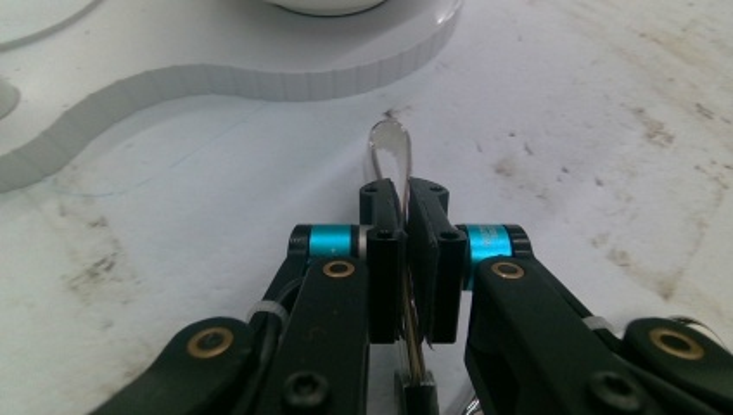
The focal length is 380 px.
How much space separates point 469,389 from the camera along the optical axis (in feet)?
0.36

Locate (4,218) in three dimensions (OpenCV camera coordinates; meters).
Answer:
(-0.122, 0.004, 0.126)

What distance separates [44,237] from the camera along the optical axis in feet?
0.41

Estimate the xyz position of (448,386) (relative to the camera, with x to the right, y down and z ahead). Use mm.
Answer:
(23, 51, 106)

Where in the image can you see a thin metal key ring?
(393, 151)

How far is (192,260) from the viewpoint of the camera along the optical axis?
4.87 inches

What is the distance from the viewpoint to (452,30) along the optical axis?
7.16 inches

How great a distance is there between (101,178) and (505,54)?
18.1cm

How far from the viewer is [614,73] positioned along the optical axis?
0.18m

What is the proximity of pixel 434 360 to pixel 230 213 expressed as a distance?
3.27 inches

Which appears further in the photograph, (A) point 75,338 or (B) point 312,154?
(B) point 312,154

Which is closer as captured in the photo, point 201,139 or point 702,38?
point 201,139

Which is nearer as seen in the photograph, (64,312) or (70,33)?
(64,312)

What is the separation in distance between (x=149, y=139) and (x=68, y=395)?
8.8 centimetres

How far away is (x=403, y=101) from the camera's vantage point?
0.530 feet

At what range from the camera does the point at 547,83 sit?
0.567 ft

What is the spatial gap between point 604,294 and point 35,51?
0.755 ft

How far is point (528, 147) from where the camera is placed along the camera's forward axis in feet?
0.51
